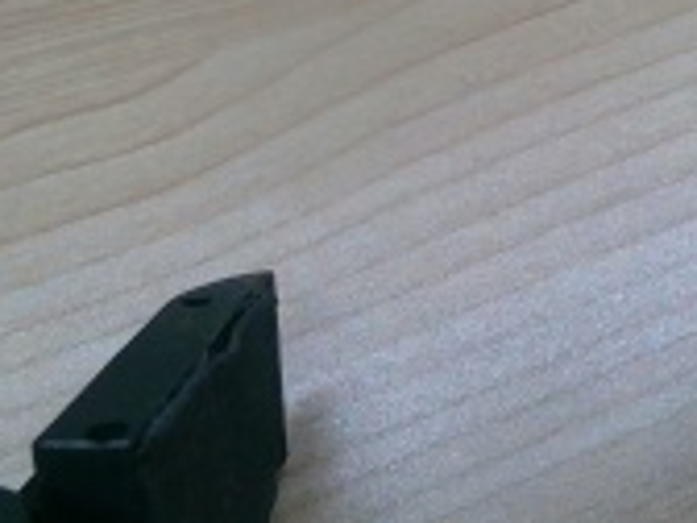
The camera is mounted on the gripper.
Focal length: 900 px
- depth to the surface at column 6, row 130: 0.139 m
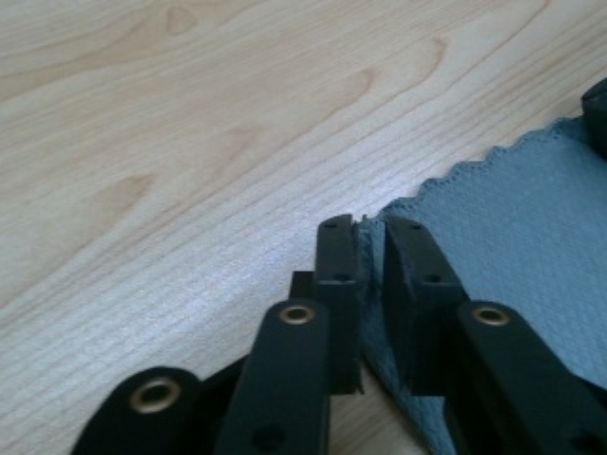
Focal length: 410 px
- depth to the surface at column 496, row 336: 0.061 m
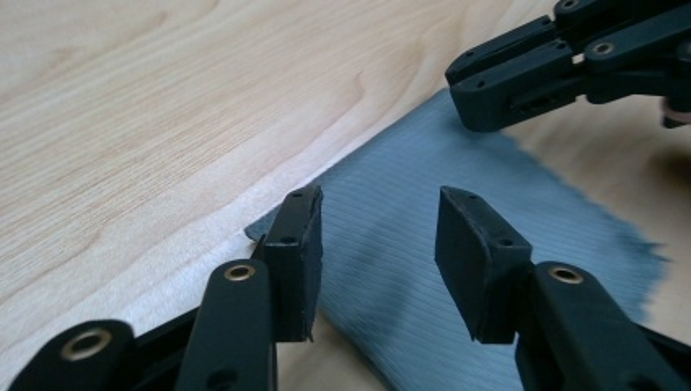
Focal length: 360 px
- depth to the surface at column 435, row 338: 0.117 m
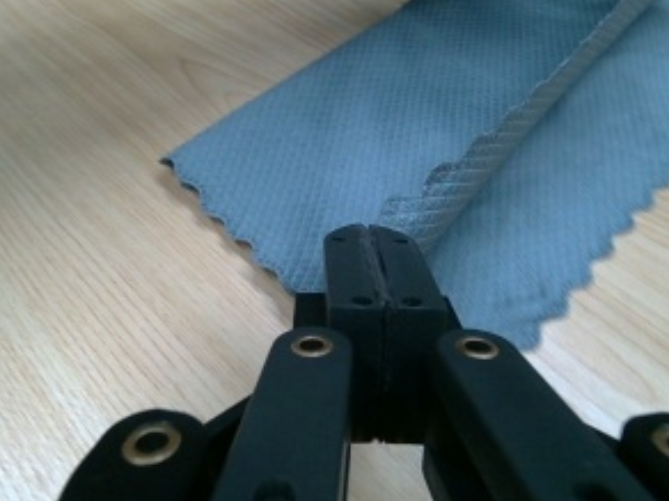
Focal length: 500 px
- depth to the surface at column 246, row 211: 0.155 m
